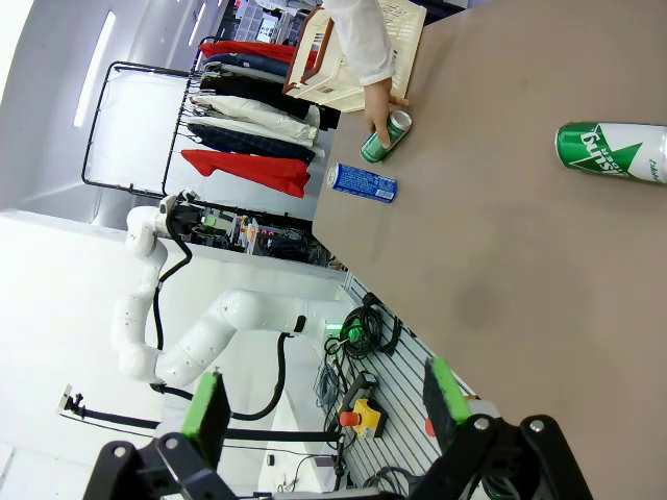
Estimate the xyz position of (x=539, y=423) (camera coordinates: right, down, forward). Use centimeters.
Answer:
(6.1, 4.9, 9.2)

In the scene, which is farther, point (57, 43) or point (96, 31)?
point (96, 31)

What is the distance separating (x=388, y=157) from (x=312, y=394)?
0.940 metres

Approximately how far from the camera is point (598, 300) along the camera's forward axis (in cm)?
30.6

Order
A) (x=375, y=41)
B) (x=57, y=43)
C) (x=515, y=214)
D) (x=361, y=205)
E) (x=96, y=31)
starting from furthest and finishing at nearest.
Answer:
(x=96, y=31) → (x=57, y=43) → (x=361, y=205) → (x=375, y=41) → (x=515, y=214)

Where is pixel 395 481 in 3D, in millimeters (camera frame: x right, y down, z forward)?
(142, 514, 746)

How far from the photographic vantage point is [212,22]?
7258 millimetres

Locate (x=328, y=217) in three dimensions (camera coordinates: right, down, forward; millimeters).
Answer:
(-14, -118, 1088)

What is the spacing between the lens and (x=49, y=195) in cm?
245.0

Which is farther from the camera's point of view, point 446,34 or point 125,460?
point 446,34

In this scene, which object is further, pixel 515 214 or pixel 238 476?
pixel 238 476

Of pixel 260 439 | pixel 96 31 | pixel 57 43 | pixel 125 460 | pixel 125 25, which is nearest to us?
pixel 125 460

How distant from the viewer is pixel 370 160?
784mm

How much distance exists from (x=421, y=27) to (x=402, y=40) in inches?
2.39

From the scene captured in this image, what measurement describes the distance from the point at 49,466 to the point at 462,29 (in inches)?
127.93

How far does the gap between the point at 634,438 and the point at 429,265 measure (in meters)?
0.411

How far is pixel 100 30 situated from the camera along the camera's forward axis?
94.98 inches

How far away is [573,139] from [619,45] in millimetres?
154

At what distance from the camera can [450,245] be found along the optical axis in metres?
0.552

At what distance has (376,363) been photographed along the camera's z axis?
95.9 centimetres

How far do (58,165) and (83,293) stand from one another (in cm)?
150.9

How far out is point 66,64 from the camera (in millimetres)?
2065

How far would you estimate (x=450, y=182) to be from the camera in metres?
0.575
